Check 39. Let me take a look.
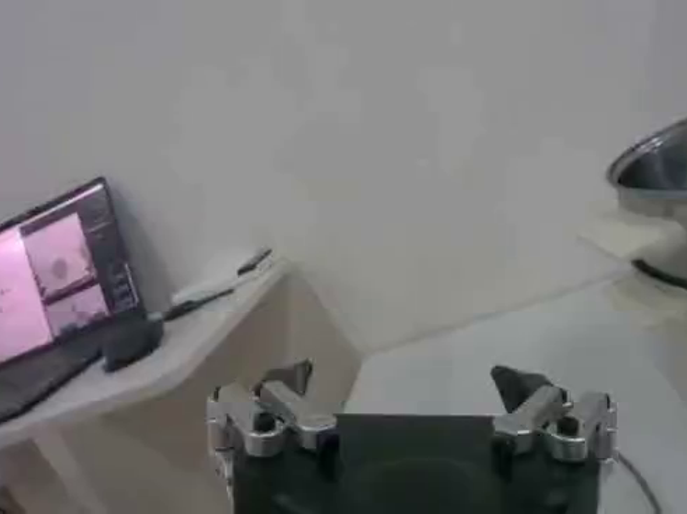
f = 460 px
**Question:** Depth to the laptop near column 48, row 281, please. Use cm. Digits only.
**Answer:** 83

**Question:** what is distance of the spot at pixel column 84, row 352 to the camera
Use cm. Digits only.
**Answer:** 70

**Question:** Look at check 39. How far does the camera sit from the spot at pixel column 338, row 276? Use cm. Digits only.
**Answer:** 77

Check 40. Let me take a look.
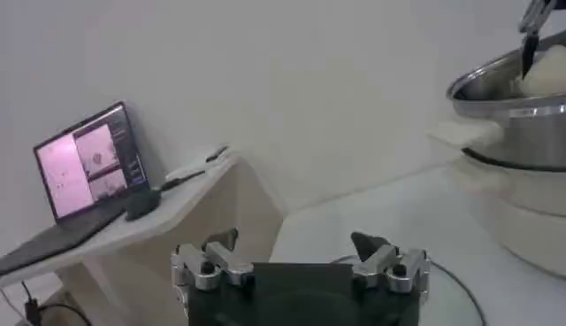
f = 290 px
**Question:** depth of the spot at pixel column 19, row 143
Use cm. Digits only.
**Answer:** 89

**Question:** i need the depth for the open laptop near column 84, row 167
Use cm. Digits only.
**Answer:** 81

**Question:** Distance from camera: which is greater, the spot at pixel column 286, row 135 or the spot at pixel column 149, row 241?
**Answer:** spot at pixel column 149, row 241

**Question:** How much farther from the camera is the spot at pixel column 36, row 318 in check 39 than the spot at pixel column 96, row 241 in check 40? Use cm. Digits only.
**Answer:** 32

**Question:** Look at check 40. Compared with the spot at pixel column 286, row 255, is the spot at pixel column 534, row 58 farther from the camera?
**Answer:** No.

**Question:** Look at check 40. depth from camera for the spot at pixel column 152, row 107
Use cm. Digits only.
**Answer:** 77

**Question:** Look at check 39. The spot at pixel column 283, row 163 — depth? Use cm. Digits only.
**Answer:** 73

